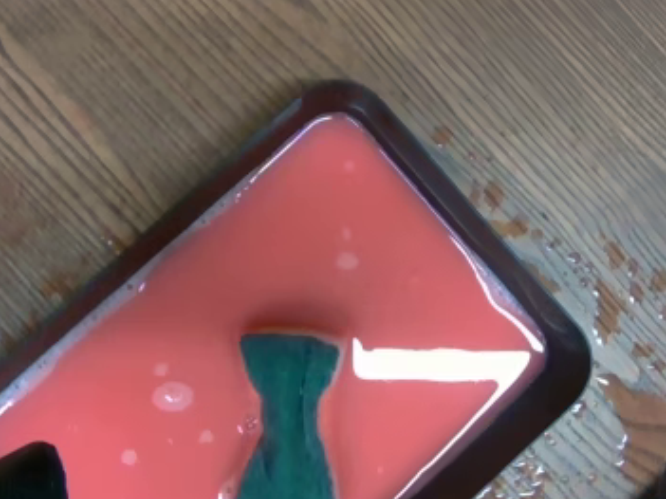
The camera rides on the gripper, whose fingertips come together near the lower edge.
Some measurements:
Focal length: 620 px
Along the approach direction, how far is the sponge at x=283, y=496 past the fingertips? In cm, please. 13.3 centimetres from the fingertips.
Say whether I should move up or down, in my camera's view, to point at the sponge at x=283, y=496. Go down.
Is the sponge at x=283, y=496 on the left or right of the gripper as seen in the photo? Left.
